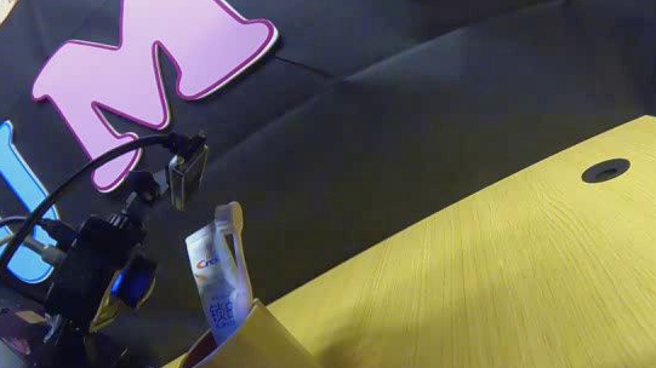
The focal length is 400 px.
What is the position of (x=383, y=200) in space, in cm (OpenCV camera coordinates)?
(7.7, 2.6, 53.8)

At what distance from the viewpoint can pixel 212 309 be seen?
0.856 ft

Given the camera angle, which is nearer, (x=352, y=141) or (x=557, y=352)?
(x=557, y=352)

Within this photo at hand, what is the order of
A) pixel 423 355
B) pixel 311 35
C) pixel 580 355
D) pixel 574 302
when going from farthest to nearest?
pixel 311 35, pixel 423 355, pixel 574 302, pixel 580 355

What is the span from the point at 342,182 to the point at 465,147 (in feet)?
0.557

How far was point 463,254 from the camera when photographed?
0.361 metres

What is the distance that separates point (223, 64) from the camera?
477 mm

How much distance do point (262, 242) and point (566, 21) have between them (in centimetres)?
55.4

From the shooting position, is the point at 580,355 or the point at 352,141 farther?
the point at 352,141

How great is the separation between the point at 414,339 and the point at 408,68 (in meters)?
0.355

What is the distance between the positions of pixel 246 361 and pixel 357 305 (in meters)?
0.222

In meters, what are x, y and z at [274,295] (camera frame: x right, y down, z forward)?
(-0.095, 0.208, 0.631)

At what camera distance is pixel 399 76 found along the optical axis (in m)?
0.463

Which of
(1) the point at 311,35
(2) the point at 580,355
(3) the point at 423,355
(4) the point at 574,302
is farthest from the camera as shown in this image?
(1) the point at 311,35

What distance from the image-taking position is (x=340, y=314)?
1.377 feet

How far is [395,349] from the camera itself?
0.277 meters

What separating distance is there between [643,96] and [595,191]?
26.1cm

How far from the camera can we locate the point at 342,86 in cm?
47.5

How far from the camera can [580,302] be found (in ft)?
0.621

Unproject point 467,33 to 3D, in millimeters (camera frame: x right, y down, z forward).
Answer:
(152, -222, 431)

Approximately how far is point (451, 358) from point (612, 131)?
433mm

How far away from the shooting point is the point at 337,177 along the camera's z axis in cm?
52.7
